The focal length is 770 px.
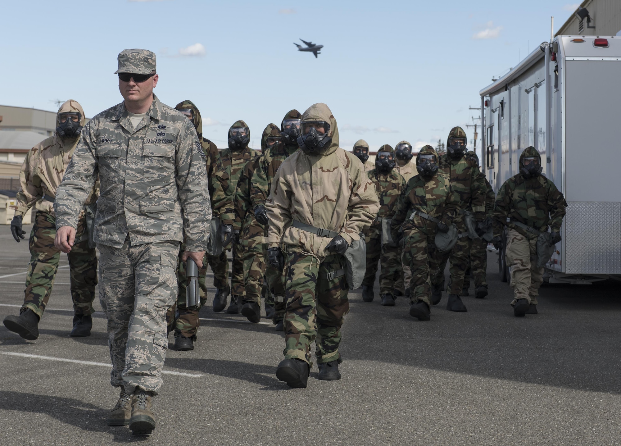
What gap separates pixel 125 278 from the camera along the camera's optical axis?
4.64 metres

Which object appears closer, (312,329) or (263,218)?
(312,329)

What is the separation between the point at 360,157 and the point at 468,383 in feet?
24.8

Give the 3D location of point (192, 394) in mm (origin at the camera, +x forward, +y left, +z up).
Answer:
(5426, 833, -1213)

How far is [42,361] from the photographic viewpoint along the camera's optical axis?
655 centimetres

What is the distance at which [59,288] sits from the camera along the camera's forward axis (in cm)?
1241

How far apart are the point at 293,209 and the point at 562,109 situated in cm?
514

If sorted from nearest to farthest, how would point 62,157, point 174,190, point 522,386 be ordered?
point 174,190 < point 522,386 < point 62,157

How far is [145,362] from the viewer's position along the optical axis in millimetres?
4383

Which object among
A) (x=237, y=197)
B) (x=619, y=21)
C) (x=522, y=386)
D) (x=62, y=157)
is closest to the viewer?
(x=522, y=386)

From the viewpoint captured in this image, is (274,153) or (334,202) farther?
(274,153)

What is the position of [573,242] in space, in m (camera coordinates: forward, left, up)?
(9.64, -3.31, -0.24)

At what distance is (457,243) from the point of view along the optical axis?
1054 cm

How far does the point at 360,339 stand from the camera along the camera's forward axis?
781 cm

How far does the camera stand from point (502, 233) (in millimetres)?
11156

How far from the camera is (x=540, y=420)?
15.8ft

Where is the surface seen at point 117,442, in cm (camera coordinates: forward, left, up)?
(432, 109, -124)

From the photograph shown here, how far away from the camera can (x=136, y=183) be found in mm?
4613

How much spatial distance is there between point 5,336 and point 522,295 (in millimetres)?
5912

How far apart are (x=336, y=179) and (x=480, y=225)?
5412mm

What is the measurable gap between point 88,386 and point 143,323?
148cm

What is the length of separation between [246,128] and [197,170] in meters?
5.22

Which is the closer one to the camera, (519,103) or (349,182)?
(349,182)
